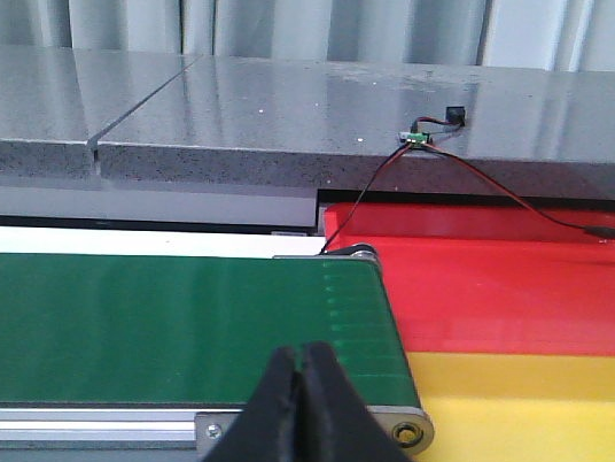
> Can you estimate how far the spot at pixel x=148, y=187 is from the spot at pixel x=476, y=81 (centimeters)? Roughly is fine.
62cm
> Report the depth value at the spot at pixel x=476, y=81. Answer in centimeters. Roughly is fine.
96cm
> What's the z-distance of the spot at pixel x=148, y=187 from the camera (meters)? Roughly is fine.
0.58m
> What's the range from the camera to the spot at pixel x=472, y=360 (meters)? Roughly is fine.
0.38m
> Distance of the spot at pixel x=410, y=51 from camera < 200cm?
yes
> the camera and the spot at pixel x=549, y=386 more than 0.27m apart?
yes
